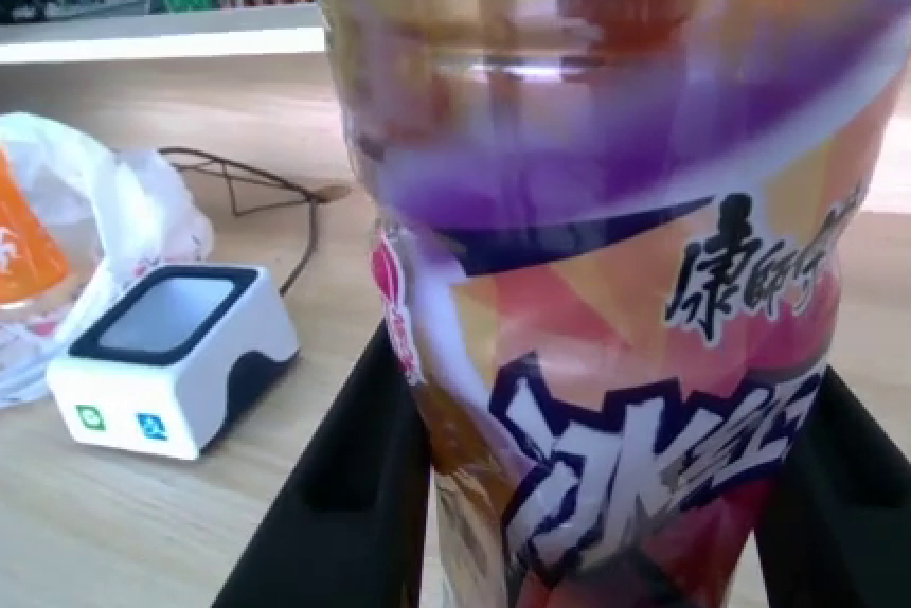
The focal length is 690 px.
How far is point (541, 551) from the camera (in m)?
0.087
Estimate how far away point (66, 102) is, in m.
0.871
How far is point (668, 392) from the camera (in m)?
0.073
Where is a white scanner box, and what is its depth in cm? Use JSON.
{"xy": [187, 350], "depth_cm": 37.7}
